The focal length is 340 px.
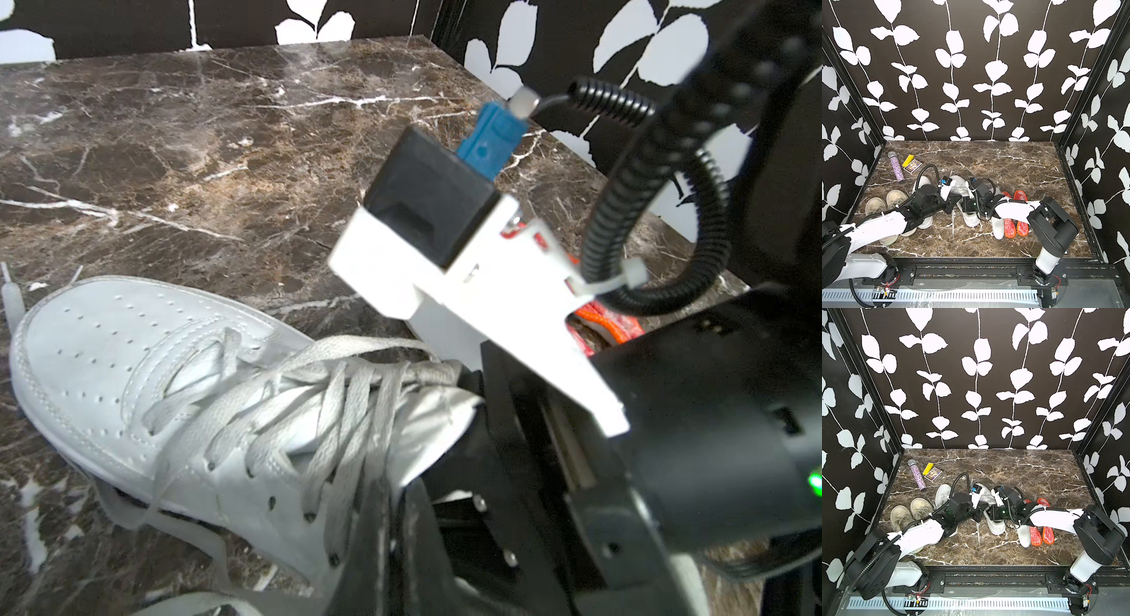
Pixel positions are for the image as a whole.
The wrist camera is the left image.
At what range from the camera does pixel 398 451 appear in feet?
0.340

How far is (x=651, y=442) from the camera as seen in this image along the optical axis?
0.312 ft

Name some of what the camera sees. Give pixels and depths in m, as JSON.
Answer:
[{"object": "white shoe", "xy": [142, 372], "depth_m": 0.144}]

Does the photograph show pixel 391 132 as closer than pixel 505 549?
No

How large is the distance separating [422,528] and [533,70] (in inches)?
28.46

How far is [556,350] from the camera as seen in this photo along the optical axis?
93 millimetres

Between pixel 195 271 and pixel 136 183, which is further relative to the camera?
pixel 136 183

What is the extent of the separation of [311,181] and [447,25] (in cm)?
52.9

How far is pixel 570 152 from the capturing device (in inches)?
21.88

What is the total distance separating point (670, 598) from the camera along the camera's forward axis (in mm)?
74

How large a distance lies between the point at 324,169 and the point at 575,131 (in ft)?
1.565

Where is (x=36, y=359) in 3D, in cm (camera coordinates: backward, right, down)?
(-14.9, -17.3, 2.2)

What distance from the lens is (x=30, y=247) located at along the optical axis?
0.707 feet

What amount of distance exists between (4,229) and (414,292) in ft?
1.009

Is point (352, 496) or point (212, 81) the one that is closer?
point (352, 496)

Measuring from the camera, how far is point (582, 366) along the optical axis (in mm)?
94

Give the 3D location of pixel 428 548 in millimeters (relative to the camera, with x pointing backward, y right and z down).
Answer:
(-71, 3, 45)

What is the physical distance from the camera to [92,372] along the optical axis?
144mm
